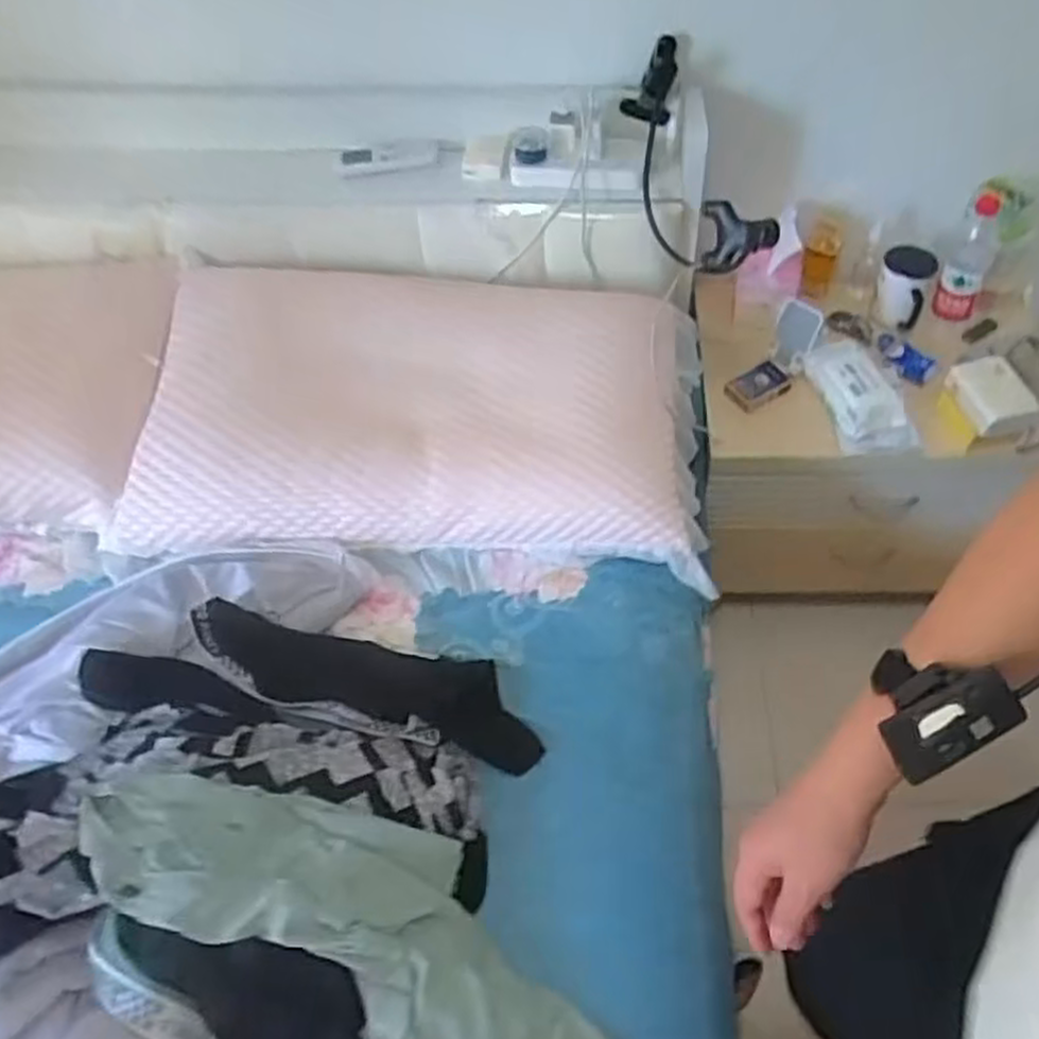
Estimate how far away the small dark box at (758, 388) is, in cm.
121.5
